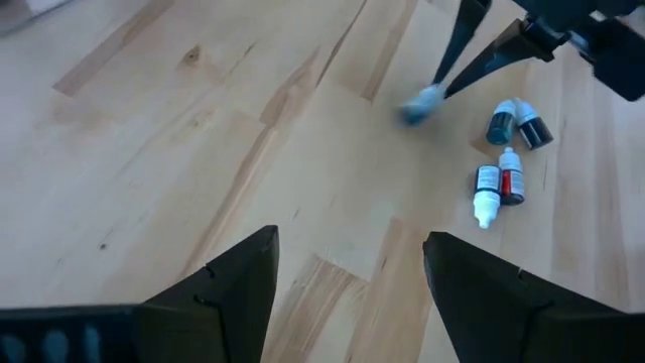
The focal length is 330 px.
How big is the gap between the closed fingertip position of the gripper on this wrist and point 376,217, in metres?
0.111

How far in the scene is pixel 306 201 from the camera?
20.8cm

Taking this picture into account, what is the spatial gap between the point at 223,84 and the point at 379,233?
14.5cm

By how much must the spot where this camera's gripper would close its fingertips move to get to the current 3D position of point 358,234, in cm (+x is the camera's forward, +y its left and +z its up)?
(10.0, -1.1, -1.3)

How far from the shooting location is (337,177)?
22.1 cm

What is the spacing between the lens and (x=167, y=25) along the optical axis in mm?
226

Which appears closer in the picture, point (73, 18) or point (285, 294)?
point (285, 294)

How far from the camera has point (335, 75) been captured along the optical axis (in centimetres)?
25.4

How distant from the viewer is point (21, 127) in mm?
174

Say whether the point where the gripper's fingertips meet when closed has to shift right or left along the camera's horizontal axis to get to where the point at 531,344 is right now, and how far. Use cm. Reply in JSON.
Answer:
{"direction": "right", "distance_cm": 2.9}

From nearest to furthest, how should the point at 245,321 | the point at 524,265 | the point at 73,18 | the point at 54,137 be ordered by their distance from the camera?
the point at 245,321 < the point at 54,137 < the point at 73,18 < the point at 524,265

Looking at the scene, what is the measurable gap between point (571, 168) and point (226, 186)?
304 millimetres

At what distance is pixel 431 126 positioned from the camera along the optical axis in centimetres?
26.4

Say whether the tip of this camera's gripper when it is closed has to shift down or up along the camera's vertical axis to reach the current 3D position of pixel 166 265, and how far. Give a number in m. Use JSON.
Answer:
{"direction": "down", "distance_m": 0.023}

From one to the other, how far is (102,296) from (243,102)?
0.453 feet

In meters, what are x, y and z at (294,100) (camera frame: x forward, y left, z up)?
(0.234, 0.022, 0.060)

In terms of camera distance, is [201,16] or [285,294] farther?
[201,16]

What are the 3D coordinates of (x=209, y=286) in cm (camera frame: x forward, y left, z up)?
(6.5, 2.3, -2.0)

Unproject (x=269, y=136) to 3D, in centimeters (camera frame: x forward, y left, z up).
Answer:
(21.7, 3.7, 3.2)

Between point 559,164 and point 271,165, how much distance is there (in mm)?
262

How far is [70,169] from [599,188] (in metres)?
0.410

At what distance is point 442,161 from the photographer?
0.832 feet

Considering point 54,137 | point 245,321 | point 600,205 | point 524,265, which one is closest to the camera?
point 245,321

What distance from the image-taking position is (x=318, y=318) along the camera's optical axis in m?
0.184

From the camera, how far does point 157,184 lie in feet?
0.606

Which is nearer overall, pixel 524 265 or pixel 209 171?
pixel 209 171

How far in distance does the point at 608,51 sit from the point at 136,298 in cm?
29.2
